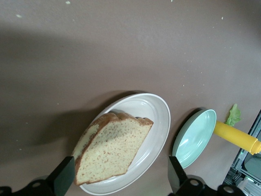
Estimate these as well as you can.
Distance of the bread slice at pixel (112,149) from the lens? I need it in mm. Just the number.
236
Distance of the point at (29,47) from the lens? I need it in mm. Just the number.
158
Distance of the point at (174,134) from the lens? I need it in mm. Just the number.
427
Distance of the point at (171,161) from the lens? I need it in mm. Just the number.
136
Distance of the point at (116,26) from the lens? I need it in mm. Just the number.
208
